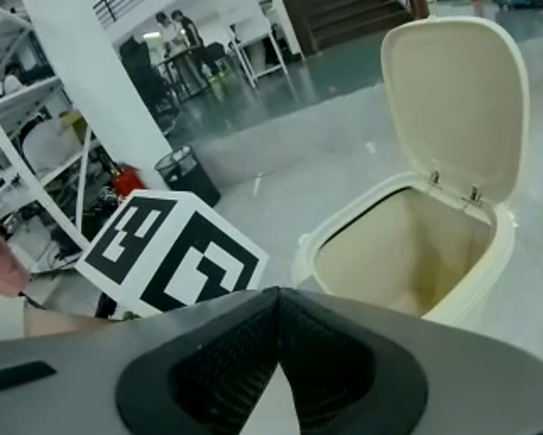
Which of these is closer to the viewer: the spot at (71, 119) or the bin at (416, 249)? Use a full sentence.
Of the spot at (71, 119) and the bin at (416, 249), the lower depth value goes to the bin at (416, 249).
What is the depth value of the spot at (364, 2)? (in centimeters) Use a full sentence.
The distance from the camera to the spot at (364, 2) is 232.5 cm.
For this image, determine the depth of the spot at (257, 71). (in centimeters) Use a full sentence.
From where the picture was taken, the spot at (257, 71) is about 235.8 cm away.
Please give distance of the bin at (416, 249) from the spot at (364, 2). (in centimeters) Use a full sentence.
Taking depth into account, the bin at (416, 249) and the spot at (364, 2) are 335.4 cm apart.
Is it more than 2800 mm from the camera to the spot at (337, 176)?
no
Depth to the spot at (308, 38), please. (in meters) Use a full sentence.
The spot at (308, 38) appears at a camera distance of 2.328 m.
